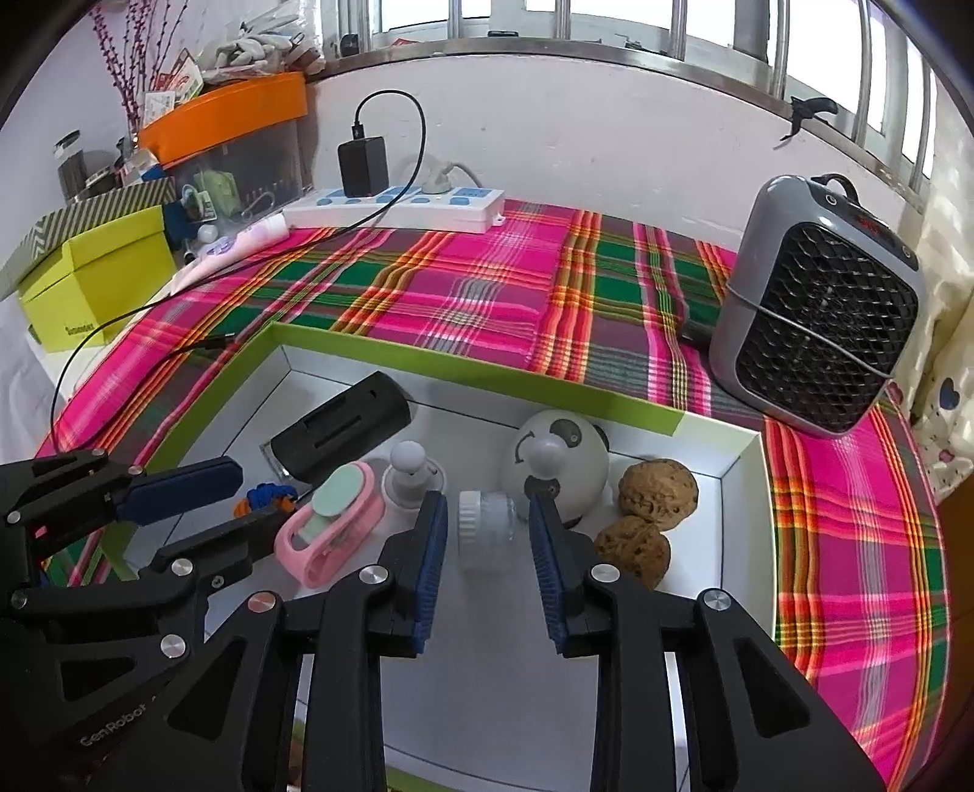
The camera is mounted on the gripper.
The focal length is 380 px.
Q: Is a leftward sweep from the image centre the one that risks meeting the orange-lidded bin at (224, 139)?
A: Yes.
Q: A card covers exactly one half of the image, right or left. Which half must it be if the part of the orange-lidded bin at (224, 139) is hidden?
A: Left.
